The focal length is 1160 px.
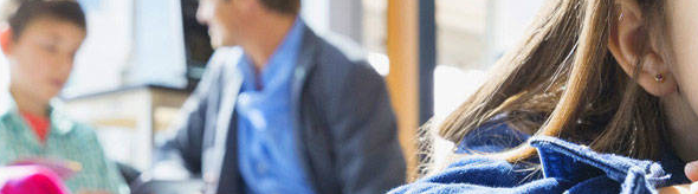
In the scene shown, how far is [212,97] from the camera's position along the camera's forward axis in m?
2.90

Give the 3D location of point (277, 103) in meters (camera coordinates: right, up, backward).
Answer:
(-0.17, -0.01, -2.66)

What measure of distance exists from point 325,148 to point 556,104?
181 cm

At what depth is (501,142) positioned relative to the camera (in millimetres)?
764

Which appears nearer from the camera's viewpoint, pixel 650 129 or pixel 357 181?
pixel 650 129

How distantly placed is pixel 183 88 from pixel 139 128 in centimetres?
20

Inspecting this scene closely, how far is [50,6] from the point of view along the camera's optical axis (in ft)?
8.92

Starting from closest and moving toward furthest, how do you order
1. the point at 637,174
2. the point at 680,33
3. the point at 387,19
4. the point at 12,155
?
the point at 637,174 < the point at 680,33 < the point at 12,155 < the point at 387,19

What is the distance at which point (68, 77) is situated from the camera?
2.70m

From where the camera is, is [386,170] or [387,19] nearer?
[386,170]

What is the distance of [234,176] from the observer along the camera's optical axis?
273 centimetres

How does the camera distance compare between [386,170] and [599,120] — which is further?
[386,170]

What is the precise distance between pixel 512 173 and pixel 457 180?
33 millimetres

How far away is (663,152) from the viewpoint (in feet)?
2.54

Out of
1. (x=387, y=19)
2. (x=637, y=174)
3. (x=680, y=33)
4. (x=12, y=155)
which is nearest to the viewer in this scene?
(x=637, y=174)

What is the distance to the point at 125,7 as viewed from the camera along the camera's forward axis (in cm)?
431

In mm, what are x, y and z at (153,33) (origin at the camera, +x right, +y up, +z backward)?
(-791, 256, -4644)

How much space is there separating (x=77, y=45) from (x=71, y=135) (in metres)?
0.22

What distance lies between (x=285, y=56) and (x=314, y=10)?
8.99 feet

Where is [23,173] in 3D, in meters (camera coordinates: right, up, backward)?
(-0.52, -0.12, -1.83)

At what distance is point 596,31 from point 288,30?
210 cm

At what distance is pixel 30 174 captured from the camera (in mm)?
1817

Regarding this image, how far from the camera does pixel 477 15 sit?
17.9 ft
